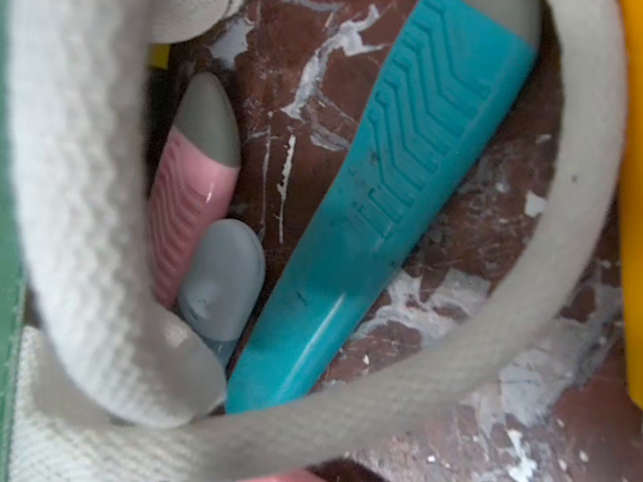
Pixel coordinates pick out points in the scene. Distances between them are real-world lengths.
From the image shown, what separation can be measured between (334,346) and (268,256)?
0.039m

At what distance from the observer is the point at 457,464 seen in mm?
142

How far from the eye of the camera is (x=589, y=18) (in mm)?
105

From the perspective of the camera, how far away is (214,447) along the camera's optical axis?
0.346 ft

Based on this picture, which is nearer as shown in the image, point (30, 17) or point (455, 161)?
point (30, 17)

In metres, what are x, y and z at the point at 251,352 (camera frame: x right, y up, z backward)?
(-0.022, -0.032, -0.169)

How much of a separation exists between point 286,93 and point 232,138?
2.3 cm

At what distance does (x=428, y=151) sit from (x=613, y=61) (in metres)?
0.043

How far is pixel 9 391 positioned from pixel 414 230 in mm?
105

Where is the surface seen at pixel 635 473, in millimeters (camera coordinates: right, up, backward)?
(68, -47, -118)

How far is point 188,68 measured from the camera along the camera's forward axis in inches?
7.85

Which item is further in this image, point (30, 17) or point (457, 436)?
point (457, 436)

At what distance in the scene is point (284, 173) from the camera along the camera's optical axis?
0.570ft

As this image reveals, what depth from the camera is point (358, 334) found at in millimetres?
158

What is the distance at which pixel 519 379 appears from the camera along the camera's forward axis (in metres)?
0.132

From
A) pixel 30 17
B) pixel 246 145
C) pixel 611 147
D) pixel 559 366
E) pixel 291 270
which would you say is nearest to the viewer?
pixel 30 17

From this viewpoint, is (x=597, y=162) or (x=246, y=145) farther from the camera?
(x=246, y=145)

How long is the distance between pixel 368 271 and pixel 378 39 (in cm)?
6.3

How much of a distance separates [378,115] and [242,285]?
0.066 metres

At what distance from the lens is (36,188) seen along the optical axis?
66mm

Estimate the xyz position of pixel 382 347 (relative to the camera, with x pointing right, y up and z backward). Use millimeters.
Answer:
(17, -28, -154)

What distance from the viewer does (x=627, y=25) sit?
10.7 centimetres

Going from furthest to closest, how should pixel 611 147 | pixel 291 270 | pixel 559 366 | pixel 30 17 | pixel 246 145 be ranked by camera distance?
pixel 246 145, pixel 291 270, pixel 559 366, pixel 611 147, pixel 30 17
